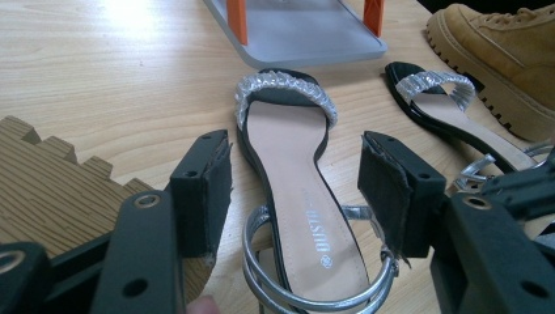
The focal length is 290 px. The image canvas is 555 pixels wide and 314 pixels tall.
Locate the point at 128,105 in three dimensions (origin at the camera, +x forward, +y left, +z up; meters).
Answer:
(0.233, 0.122, 0.043)

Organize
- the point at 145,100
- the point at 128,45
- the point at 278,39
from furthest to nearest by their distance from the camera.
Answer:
the point at 278,39
the point at 128,45
the point at 145,100

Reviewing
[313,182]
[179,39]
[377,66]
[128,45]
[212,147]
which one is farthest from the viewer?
[377,66]

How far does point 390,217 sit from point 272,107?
18.9 centimetres

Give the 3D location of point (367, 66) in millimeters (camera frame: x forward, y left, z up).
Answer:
(393, -125, 127)

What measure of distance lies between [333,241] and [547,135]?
16.92 inches

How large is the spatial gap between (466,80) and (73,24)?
0.43 metres

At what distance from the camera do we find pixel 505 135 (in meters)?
0.41

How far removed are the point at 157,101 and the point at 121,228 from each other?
0.668 ft

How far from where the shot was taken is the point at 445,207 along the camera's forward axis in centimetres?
7.5

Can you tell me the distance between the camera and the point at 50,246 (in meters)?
0.09

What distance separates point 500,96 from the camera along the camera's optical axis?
1.371ft

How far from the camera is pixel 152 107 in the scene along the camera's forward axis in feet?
0.78

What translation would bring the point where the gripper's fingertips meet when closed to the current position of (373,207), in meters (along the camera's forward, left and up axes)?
(-0.004, -0.030, -0.023)

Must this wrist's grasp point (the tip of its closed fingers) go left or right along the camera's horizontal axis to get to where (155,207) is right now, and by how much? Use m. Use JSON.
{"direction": "left", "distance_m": 0.035}

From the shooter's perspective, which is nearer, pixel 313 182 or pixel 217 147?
pixel 217 147

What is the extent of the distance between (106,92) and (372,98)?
0.28m

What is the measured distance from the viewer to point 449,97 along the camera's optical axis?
380 millimetres

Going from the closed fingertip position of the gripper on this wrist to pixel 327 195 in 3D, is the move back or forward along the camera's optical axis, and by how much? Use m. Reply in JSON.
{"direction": "forward", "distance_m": 0.086}

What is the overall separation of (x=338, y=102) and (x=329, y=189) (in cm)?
15.4

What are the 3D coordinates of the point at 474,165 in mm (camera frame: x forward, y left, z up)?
(293, -205, -9)

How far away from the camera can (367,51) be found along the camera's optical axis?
0.40 m

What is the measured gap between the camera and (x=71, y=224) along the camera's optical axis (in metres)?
0.10

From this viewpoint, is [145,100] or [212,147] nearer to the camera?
[212,147]

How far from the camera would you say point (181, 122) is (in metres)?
0.24

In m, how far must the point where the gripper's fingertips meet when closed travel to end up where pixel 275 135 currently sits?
0.13

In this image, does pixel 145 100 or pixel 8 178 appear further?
pixel 145 100
